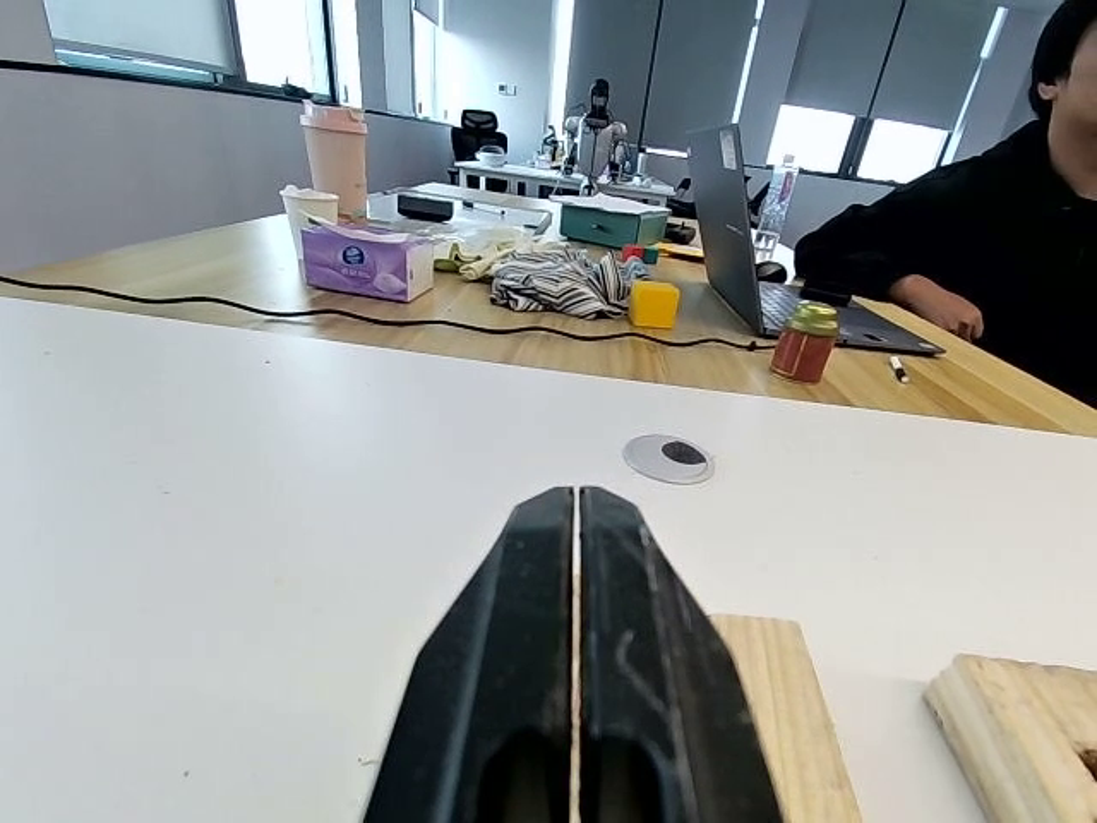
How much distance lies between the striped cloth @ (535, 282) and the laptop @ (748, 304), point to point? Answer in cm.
approx. 28.1 centimeters
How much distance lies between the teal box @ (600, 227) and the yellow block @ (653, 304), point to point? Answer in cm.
approx. 55.6 centimeters
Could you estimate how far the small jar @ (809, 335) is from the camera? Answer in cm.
approx. 50.0 centimeters
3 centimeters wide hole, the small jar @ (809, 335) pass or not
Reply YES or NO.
NO
